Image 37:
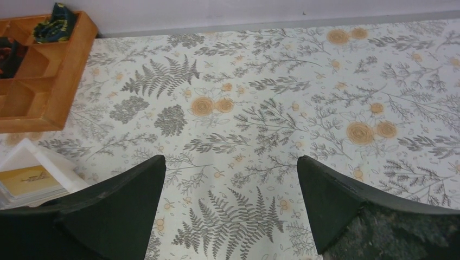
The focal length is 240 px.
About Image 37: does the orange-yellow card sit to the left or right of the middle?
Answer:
left
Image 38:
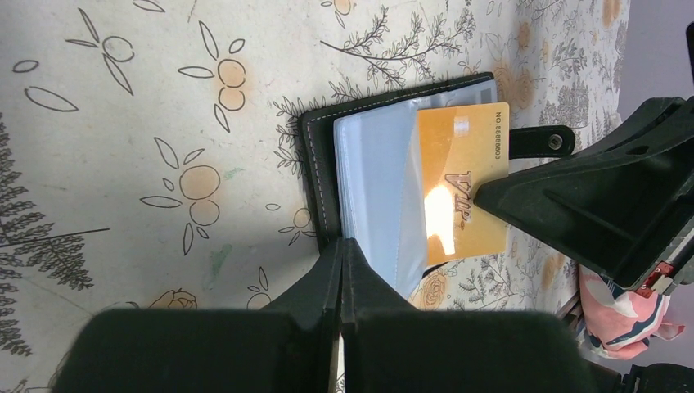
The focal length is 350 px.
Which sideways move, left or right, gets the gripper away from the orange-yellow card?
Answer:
left
